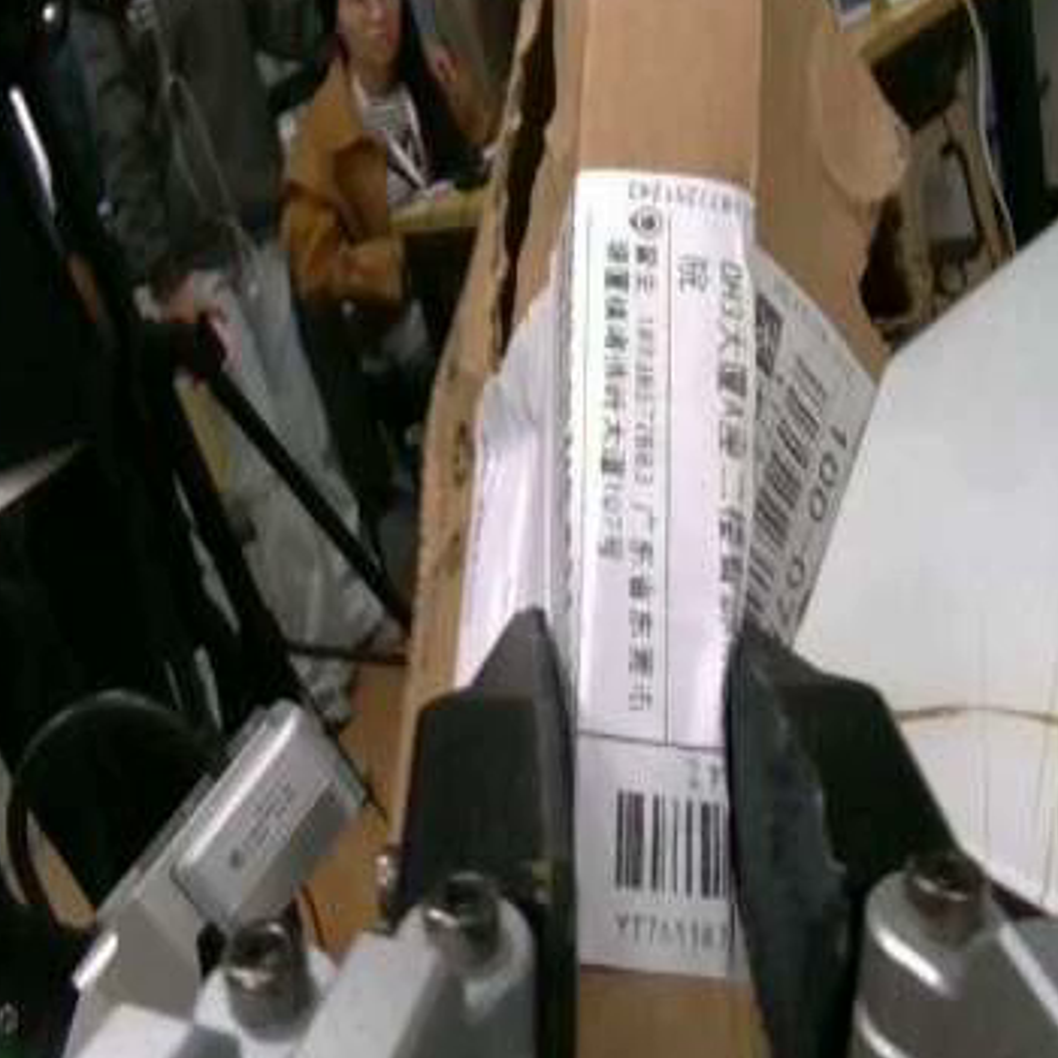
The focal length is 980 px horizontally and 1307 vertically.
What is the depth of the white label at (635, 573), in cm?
12.1
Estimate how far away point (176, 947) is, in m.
0.217
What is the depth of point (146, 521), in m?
0.951
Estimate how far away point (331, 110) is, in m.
2.090
